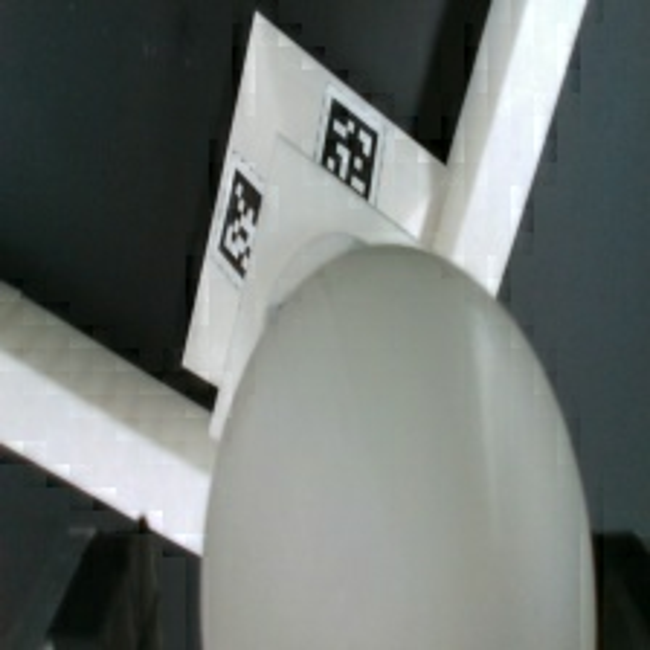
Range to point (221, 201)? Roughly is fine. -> approximately 18 centimeters
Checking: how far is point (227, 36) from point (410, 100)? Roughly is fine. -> approximately 7 centimeters
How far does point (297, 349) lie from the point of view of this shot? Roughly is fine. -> approximately 7 centimeters
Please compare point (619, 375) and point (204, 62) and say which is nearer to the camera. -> point (204, 62)
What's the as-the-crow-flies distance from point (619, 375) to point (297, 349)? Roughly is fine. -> approximately 21 centimeters
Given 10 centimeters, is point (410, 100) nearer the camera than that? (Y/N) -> N
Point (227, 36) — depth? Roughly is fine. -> approximately 18 centimeters
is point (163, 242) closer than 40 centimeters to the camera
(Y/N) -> Y
